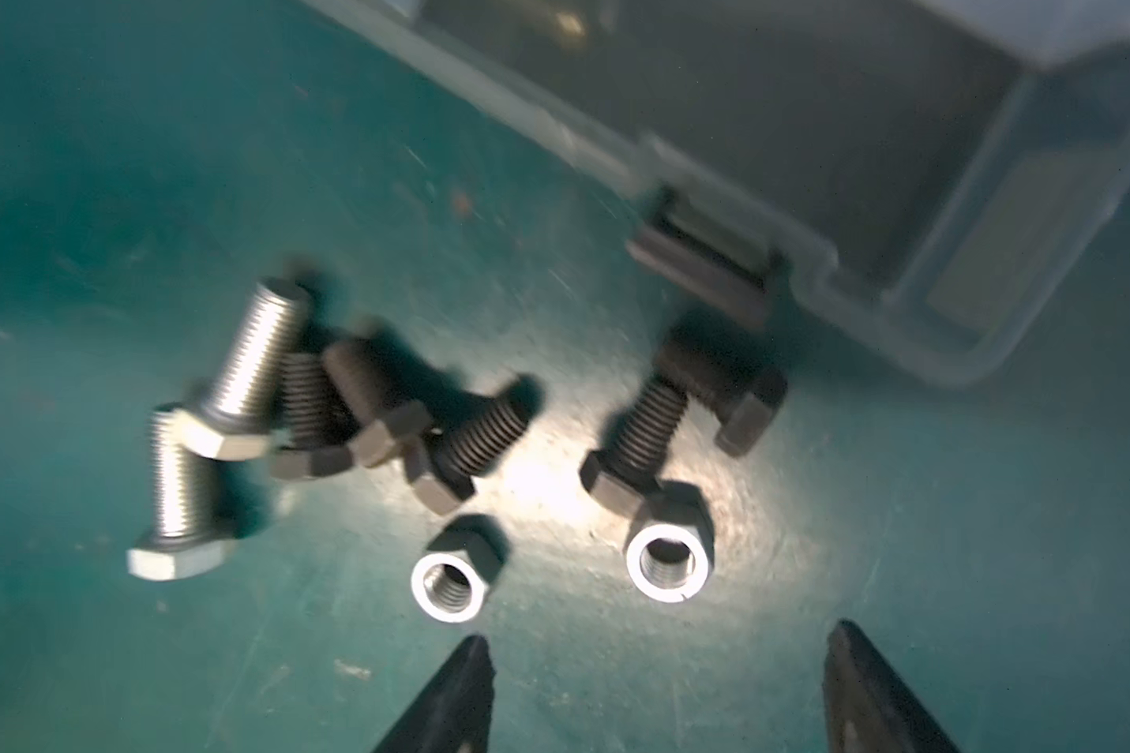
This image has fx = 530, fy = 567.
Input: Jaw opening for the silver nut at (670, 548)?
Output: About 2.5 centimetres.
Input: How far into the scene is the silver nut at (670, 548), counting from the camera?
Output: About 15.7 centimetres.
